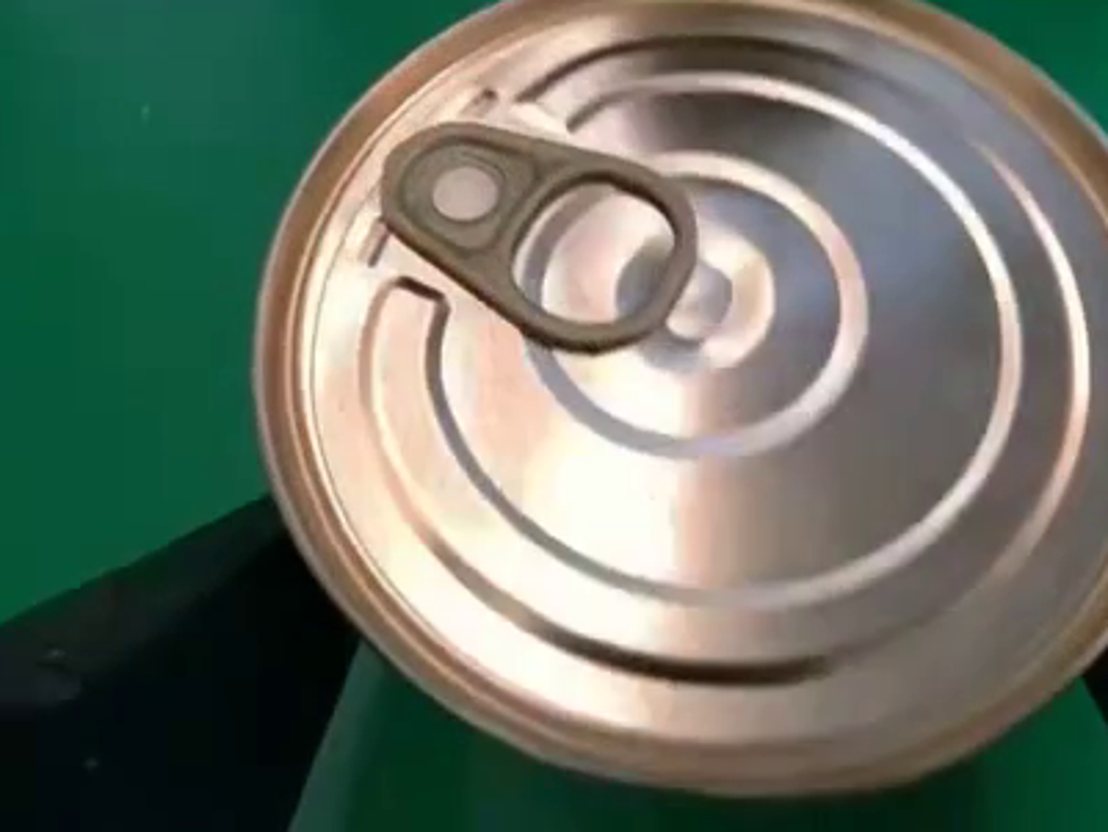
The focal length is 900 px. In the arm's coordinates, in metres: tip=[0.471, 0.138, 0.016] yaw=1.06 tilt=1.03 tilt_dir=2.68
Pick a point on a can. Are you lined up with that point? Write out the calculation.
Can: pixel (725, 391)
Going straight down, the gripper lands at: (705, 490)
Gap right in the image ≈ 0.002 m
Gap up in the image ≈ -0.003 m
Image right, in the arm's axes = (cos(yaw), sin(yaw)) = (cos(1.06), sin(1.06)) = (0.489, 0.872)
Image up, in the arm's axes = (-sin(yaw), cos(yaw)) = (-0.872, 0.489)
Move = gap right * image right + gap up * image up = 0.002 * (0.489, 0.872) + (-0.003) * (-0.872, 0.489) = (0.004, 0.000) m
Target = tip + move = (0.471, 0.138) + (0.004, 0.000) = (0.475, 0.138) m
Length of the move = sqrt(0.004^2 + 0.000^2) = 0.004 m
Lined up (within 0.02 m)? 0.004 < 0.02, so yes
